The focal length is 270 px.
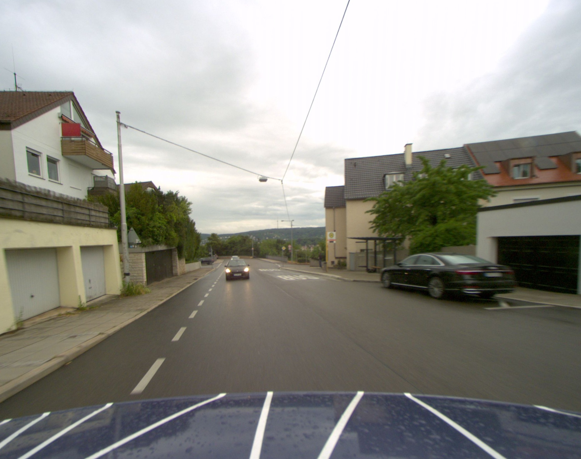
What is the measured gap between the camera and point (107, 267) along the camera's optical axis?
36.2ft

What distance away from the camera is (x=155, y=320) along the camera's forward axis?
7.25 metres

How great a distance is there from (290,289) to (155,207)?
940cm

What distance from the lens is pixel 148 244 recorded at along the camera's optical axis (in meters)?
14.8

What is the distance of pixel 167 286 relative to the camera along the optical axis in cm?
1619

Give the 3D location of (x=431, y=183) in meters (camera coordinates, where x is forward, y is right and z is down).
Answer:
(16.62, 8.08, -2.54)

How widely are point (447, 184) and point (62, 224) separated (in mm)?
19174

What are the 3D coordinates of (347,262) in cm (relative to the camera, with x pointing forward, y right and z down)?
(2945, 607, 371)

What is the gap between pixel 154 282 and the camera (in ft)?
58.4

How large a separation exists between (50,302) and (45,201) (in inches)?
121

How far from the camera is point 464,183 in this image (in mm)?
17164

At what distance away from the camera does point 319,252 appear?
35.5 meters

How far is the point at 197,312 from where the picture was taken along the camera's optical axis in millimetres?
8086

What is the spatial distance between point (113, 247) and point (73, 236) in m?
3.18

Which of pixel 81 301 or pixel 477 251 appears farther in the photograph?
pixel 477 251

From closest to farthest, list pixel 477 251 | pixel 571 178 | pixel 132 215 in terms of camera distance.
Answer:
pixel 477 251 < pixel 132 215 < pixel 571 178

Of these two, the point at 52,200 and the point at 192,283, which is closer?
the point at 52,200

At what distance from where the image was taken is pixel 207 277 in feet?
73.7

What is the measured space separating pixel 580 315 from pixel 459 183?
1154 centimetres

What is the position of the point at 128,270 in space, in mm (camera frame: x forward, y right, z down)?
(11646, -7516, 1890)

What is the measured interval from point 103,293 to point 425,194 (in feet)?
57.2

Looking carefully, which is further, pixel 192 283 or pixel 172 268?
pixel 172 268

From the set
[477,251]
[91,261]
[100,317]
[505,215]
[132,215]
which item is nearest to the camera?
[100,317]
